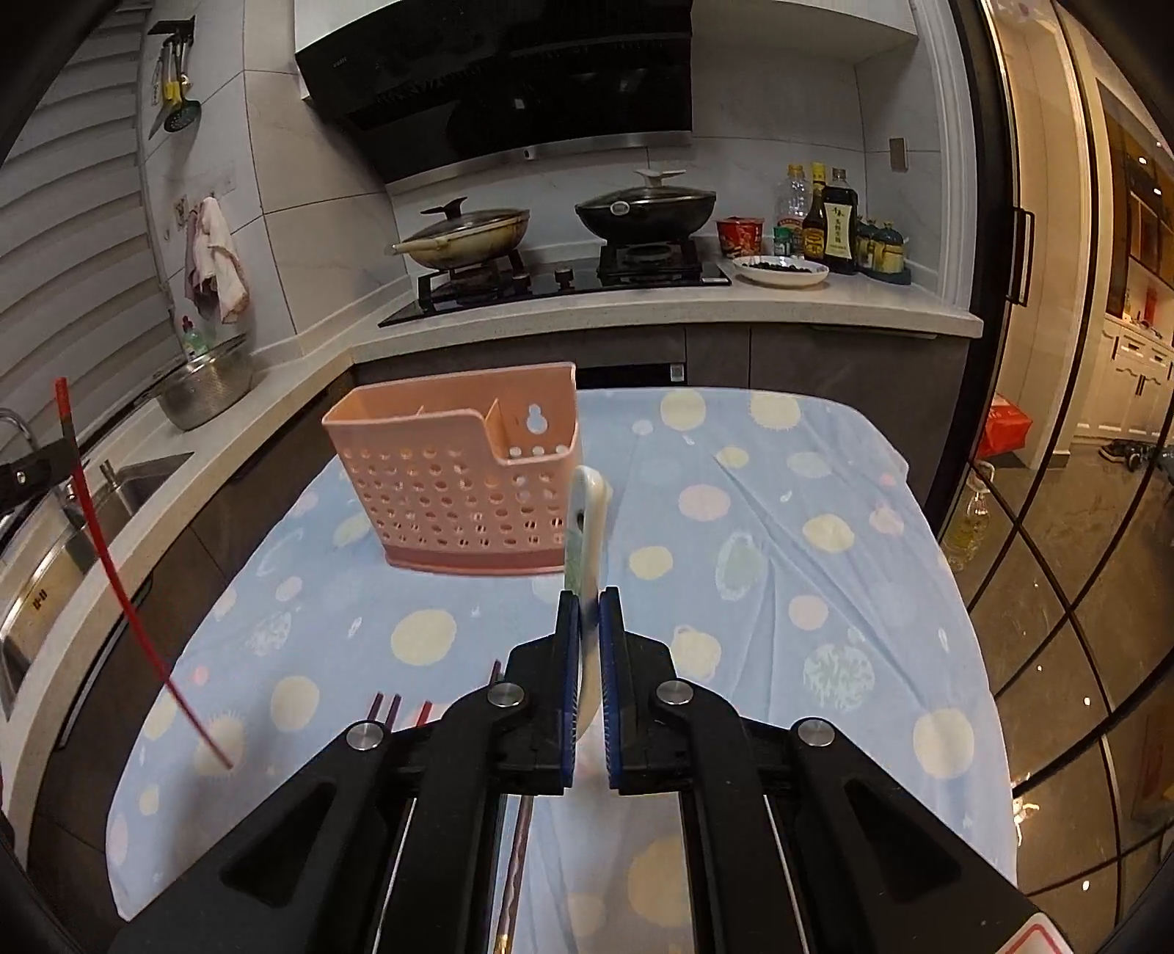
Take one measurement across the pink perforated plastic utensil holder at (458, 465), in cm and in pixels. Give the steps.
True span ≈ 15.6 cm
Edge pixels: (447, 375), (462, 573)
Apparent span = √((462 - 447)² + (573 - 375)²) = 199 px
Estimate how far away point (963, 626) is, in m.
0.245
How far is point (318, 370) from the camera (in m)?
0.731
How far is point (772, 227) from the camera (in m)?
1.063
